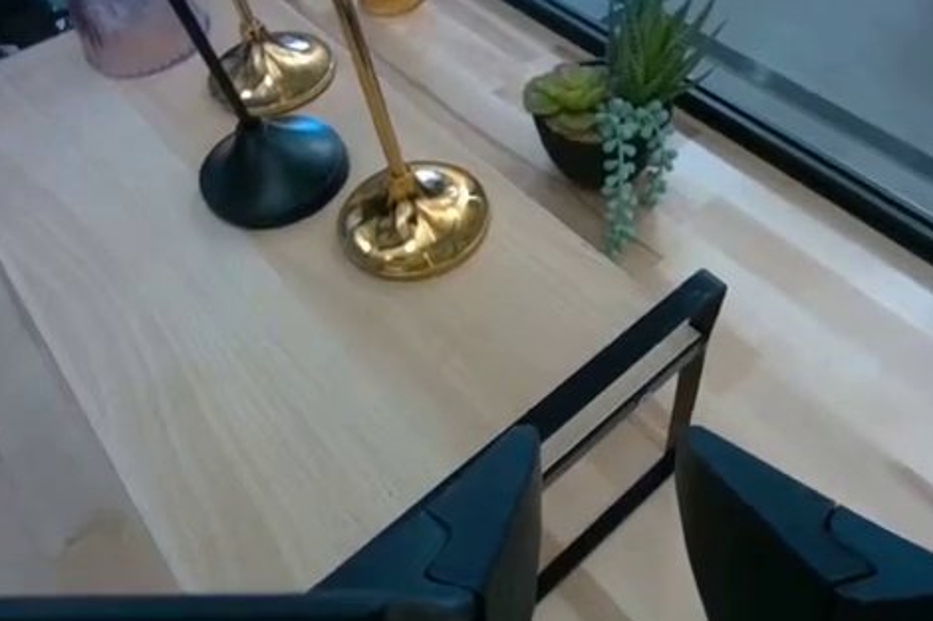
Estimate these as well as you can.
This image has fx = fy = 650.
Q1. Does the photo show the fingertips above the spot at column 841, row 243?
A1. no

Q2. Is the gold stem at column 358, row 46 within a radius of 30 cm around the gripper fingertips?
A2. yes

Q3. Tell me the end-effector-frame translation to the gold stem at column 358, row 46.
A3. left 8.2 cm, up 7.6 cm, forward 15.1 cm

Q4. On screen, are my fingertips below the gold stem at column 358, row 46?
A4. yes

